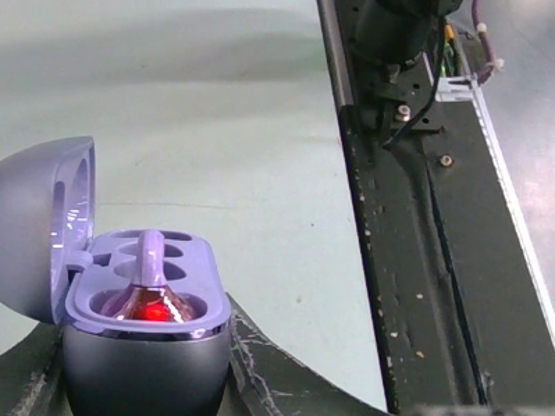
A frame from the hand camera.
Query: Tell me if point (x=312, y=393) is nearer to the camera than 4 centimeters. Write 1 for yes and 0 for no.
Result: 0
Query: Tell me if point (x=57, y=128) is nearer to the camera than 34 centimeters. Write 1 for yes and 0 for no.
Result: 0
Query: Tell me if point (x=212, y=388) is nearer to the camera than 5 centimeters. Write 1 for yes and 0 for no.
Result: 0
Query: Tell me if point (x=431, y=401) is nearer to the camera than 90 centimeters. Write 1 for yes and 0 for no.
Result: 1
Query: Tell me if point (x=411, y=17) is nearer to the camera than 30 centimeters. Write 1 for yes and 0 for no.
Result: 0
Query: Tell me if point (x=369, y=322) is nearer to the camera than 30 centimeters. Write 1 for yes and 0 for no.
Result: 0
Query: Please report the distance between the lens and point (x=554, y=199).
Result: 53.5 centimeters
